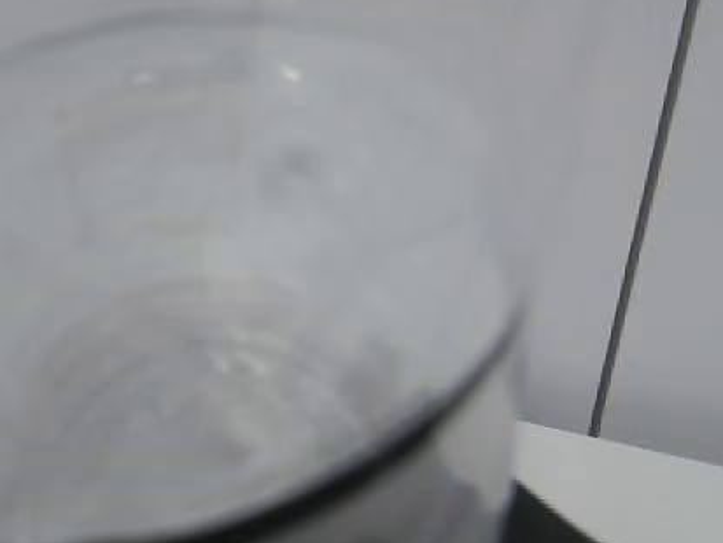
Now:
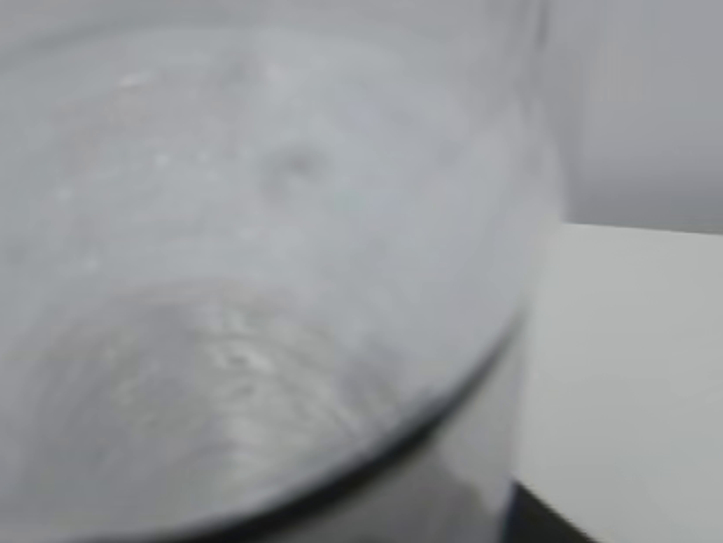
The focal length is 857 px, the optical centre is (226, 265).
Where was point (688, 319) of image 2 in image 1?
out of view
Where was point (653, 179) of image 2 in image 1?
[714, 414]
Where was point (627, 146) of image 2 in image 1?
[690, 379]
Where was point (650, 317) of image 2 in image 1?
out of view
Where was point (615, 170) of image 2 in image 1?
[676, 401]
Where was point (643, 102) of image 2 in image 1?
[707, 341]
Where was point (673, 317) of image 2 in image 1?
out of view
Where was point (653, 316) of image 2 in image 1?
out of view
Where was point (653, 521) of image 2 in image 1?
out of view
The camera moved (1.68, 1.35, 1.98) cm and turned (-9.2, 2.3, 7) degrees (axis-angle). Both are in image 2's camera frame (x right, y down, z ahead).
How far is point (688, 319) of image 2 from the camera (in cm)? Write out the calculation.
Same point in image 1: out of view, so can't triangulate
Depth by eye ≈ 28.9 cm
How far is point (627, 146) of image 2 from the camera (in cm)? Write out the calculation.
Same point in image 1: (690, 379)
Lens distortion: small
Corrected for the turn = (690, 379) rotated by (9.2, -2.3, -7) degrees = (647, 186)
Parallax in y = 186 − 146 = 40 px
Pixels from centre = 186 − 265 = -79 px
Depth = (focal length × move down − pixels from centre × move ahead) ÷ parallax = (857 × 1.35 − (-79) × 1.98) ÷ 40 = (1156.95 − (-156.42)) ÷ 40 = 1313.37 ÷ 40 = 32.8 cm
